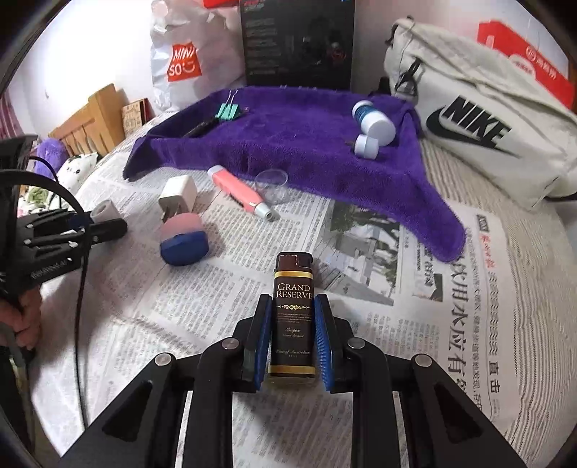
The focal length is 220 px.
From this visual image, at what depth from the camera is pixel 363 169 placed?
15.0 centimetres

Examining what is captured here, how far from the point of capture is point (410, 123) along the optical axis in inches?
8.46

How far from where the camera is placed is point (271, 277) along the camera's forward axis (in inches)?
5.52

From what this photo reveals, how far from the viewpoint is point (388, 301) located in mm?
126

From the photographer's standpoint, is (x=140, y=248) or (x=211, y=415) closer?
(x=211, y=415)

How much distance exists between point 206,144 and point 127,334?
6.94 inches

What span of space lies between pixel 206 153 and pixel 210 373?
197mm

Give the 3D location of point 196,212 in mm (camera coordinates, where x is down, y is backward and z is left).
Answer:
(-29, -181, 85)

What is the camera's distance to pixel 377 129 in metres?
0.21

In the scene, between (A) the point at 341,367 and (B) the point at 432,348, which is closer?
(A) the point at 341,367

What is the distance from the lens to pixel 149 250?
0.15 metres

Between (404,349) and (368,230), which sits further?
(368,230)

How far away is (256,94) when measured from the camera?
0.31 metres

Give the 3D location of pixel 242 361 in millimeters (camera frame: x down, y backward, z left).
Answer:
(43, -73, 19)

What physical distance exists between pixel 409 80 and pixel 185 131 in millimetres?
335

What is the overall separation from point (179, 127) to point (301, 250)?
0.919 ft

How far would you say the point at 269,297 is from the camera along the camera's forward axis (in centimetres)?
11.5
